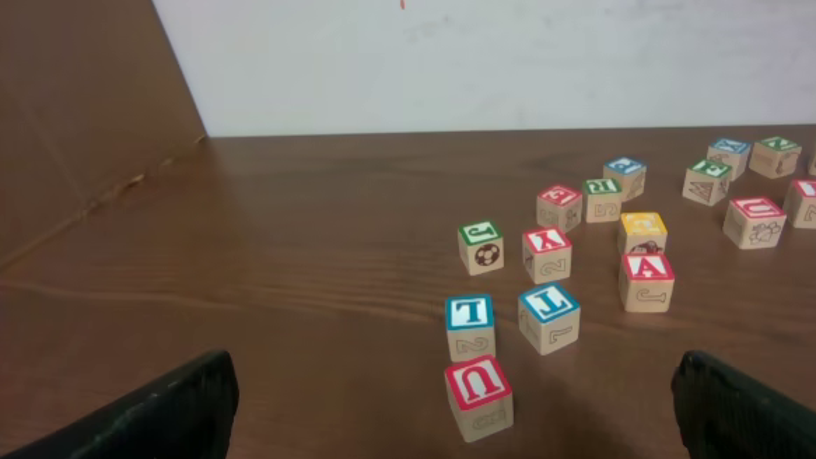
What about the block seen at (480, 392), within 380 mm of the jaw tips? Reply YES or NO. YES
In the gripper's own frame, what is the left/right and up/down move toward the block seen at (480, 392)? right: 17 mm, then down: 121 mm
